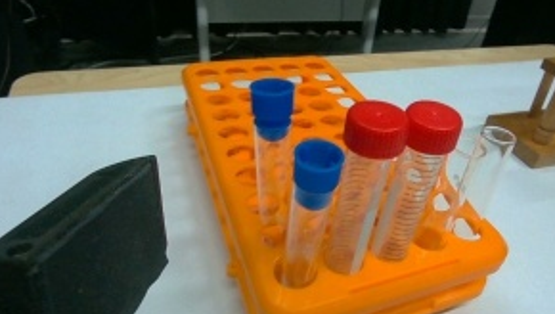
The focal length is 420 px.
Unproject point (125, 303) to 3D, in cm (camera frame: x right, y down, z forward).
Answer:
(-2.8, 2.7, 7.9)

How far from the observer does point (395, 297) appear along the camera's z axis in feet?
0.573

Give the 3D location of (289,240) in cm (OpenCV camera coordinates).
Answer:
(0.5, 3.1, 15.6)

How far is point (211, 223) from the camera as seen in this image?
266mm

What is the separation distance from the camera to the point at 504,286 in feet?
0.752

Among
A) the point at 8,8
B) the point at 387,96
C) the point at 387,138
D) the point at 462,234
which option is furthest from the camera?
the point at 8,8

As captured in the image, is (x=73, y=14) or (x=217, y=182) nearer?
(x=217, y=182)

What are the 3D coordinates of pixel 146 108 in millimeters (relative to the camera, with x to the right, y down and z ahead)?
(-113, -43, 379)

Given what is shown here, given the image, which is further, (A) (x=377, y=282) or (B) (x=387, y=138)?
(A) (x=377, y=282)

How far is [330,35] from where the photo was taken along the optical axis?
2.385m

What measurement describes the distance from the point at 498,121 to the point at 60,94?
1.296ft

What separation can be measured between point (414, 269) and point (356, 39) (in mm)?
2339

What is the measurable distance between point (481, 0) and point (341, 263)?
2.903 meters

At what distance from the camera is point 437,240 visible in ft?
0.628

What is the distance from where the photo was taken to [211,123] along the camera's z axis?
26.9cm

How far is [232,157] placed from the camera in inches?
9.76

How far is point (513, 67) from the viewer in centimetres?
51.7

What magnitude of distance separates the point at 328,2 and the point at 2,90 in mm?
1249

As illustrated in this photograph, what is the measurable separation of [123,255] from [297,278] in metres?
0.099

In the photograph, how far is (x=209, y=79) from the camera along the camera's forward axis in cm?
32.2

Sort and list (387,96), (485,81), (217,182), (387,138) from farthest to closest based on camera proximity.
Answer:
(485,81)
(387,96)
(217,182)
(387,138)

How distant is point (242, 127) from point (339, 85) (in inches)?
3.99

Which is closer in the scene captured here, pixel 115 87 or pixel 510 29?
pixel 115 87
